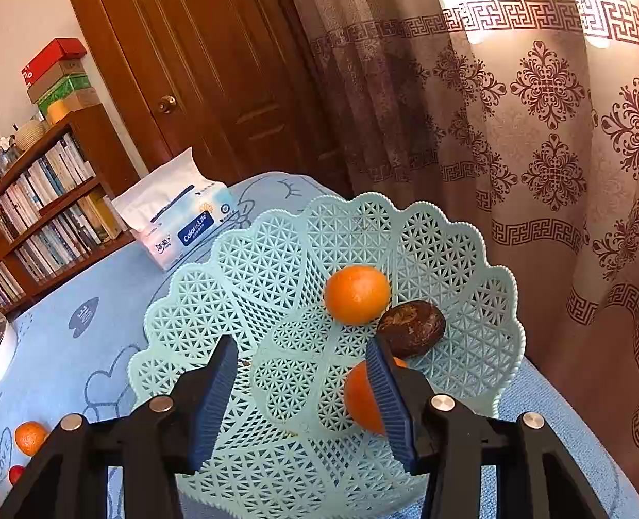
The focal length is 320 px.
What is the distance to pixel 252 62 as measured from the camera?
99.0 centimetres

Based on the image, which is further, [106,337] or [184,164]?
[184,164]

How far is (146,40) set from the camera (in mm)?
846

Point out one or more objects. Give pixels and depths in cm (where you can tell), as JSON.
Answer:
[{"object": "dark brown round fruit", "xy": [411, 328], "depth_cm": 16.3}, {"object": "polished wooden door", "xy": [199, 54], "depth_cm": 93.3}, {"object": "patterned cloth curtain", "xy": [585, 157]}, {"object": "fruit basket", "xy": [354, 234], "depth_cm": 23.6}]

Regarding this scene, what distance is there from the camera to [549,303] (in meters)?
0.56

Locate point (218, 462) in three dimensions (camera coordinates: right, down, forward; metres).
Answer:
(-0.048, 0.101, 0.128)

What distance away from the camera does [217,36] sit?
0.91 meters

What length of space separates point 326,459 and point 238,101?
1.20m

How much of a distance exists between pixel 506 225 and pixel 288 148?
35.28 inches

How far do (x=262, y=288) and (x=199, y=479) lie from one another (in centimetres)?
15.1

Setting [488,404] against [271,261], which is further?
[271,261]

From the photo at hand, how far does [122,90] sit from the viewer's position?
0.93m

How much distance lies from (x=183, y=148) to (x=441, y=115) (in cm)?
94.6

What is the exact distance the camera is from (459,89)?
63.9cm

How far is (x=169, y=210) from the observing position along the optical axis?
0.35 metres

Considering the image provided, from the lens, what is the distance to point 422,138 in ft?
2.54

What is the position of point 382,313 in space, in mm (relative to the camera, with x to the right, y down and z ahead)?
(39, 33, 195)

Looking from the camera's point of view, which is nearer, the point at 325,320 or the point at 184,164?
the point at 325,320
